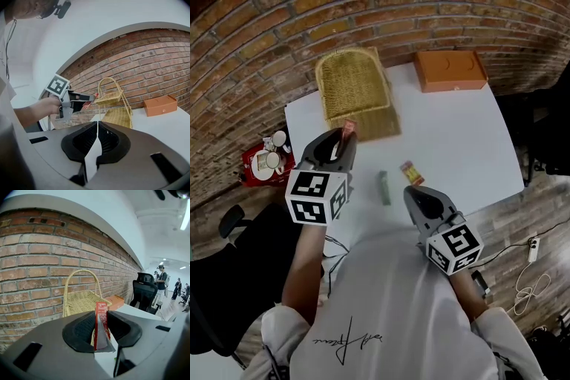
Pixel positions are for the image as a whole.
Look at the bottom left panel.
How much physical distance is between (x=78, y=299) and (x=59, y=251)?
0.941ft

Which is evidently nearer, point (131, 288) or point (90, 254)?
point (90, 254)

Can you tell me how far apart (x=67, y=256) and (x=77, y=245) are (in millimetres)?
96

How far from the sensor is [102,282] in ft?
1.713

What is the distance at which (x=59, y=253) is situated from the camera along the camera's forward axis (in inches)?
10.22

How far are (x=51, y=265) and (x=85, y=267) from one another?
21.3 centimetres

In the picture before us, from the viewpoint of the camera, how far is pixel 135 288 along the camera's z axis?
889mm

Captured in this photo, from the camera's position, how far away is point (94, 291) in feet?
1.585

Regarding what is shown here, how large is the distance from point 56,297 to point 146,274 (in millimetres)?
1081

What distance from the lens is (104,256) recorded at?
47.0 cm

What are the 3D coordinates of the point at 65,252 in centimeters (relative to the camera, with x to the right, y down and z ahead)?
(-17.4, -18.2, 27.8)

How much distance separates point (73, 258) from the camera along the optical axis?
0.317m

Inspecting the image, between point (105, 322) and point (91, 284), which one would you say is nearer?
point (105, 322)

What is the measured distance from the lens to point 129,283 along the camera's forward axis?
3.581 ft

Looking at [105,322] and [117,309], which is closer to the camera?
[105,322]

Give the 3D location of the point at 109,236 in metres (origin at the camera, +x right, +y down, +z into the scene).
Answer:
(0.129, -0.480, 0.443)

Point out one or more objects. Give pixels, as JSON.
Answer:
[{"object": "red packet", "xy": [101, 320]}]

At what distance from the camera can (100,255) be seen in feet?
1.440
